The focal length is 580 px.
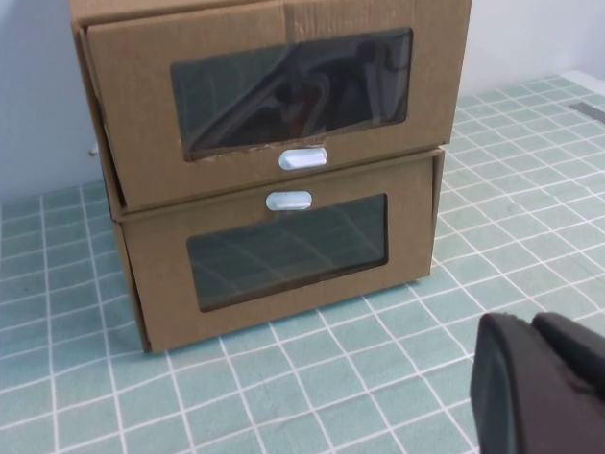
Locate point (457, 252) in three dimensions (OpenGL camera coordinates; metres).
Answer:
(0.162, -0.027, -0.609)

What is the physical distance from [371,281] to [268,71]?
231 millimetres

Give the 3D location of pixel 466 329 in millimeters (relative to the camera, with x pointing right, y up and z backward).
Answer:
(145, -91, -518)

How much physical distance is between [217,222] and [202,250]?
0.091 feet

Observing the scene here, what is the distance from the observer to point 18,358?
1.675 ft

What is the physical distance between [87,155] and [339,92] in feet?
1.45

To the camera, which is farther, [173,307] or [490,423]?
[173,307]

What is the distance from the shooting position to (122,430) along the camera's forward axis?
0.45 m

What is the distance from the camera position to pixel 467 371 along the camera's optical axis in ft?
1.57

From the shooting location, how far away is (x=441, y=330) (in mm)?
518

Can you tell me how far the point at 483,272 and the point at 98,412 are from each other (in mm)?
375

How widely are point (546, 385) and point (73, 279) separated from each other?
0.58m

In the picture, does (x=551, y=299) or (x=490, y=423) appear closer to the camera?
(x=490, y=423)

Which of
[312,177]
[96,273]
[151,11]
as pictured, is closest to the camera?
[151,11]

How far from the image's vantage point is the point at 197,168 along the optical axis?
41.9 cm

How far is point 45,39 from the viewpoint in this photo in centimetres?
66.7

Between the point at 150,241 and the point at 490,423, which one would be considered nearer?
the point at 490,423

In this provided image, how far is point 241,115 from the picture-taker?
410 millimetres

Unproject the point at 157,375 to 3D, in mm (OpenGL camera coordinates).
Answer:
(-120, -124, -487)

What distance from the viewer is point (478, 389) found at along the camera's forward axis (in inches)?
4.37

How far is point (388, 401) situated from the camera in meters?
0.46

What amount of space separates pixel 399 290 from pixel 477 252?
0.344 feet

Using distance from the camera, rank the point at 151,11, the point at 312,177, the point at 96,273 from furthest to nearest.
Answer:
the point at 96,273 > the point at 312,177 > the point at 151,11
